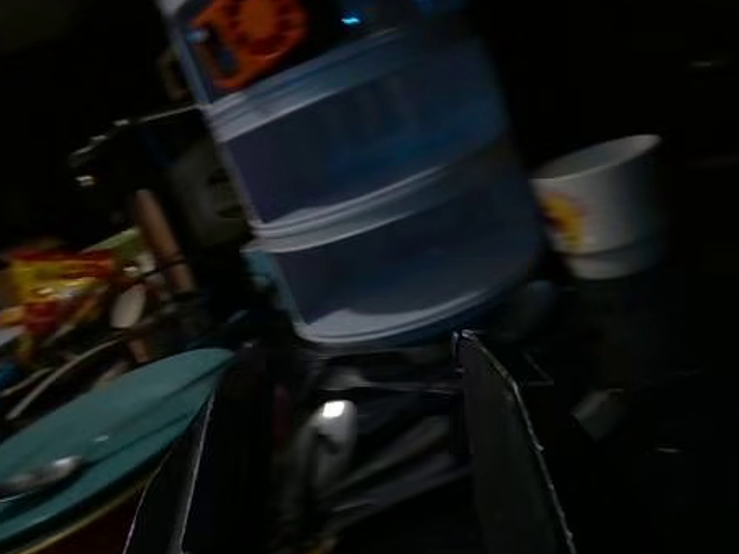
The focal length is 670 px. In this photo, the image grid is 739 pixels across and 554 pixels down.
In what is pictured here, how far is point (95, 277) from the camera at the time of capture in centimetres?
103.9

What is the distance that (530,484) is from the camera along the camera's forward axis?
3.01 inches

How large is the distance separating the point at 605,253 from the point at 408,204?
0.449 feet

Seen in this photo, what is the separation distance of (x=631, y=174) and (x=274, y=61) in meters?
0.250

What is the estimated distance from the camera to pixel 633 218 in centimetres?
45.1

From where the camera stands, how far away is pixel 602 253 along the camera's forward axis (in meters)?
0.463

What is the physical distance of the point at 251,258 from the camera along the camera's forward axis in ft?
2.417

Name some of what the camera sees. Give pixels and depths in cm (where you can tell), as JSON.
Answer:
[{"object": "clear stacked container", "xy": [351, 123]}, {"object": "teal plate", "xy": [63, 461], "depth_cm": 39.0}]

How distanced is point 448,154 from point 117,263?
2.448 feet

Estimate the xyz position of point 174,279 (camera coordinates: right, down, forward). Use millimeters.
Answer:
(-247, 2, 822)

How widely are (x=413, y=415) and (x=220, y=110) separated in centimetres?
28.7

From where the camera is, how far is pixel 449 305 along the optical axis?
495 millimetres

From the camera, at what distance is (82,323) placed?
1040 mm

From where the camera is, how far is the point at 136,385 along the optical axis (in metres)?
0.493

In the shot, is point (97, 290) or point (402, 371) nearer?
point (402, 371)

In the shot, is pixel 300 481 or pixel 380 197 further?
pixel 380 197

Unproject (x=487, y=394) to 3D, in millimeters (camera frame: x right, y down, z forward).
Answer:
(17, 16, 96)

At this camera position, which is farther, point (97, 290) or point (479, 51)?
point (97, 290)
